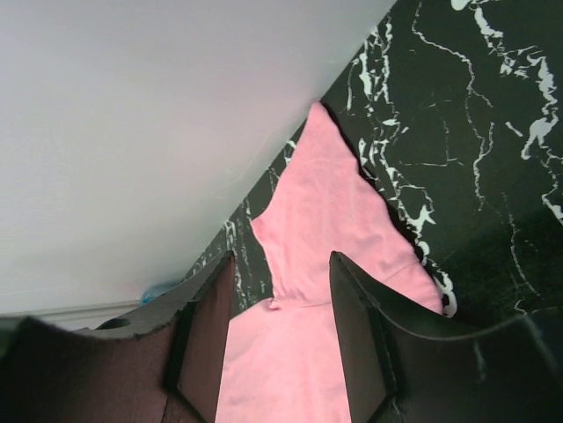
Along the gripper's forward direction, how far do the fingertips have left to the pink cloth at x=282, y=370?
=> about 3.5 centimetres
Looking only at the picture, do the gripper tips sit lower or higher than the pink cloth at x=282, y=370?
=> higher
